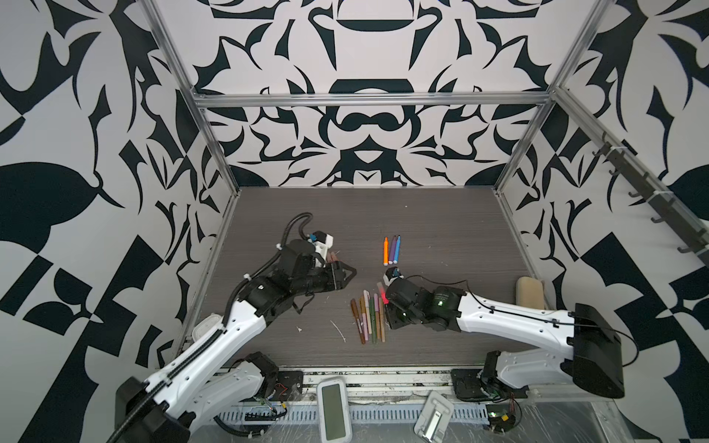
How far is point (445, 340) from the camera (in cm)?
82.9
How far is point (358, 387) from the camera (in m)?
0.760
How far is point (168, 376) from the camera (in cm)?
40.6
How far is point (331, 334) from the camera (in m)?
0.848
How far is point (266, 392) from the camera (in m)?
0.663
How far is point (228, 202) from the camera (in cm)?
125.2
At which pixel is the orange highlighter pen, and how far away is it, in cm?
(386, 240), 104.6 cm
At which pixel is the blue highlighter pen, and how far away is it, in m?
(398, 245), 1.029 m
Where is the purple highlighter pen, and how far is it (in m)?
(392, 250), 1.016 m
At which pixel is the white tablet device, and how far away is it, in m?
(334, 421), 0.665 m
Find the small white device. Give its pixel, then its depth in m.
(432, 421), 0.685 m
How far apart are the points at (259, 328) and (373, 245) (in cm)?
60.0
